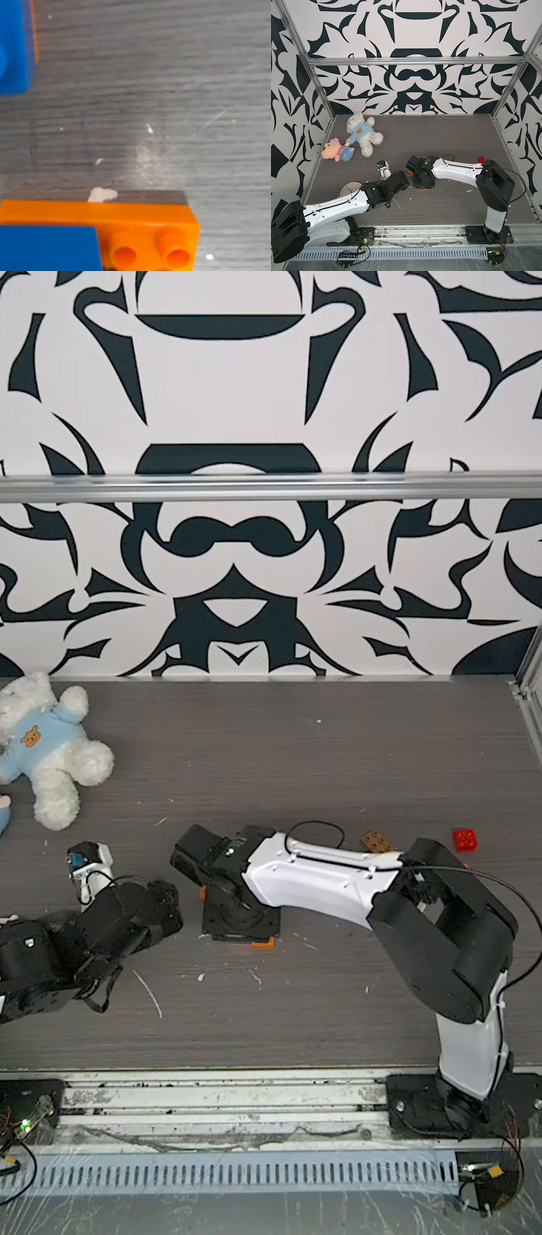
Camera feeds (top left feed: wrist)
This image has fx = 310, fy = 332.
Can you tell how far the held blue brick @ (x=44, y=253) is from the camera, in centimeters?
8.7
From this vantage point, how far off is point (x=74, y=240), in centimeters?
9.3
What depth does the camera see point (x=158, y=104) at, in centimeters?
9.7
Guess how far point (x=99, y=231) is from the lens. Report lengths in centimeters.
10.1
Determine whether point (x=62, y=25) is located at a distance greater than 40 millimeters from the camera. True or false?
True
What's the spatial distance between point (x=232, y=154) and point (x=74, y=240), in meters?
0.054
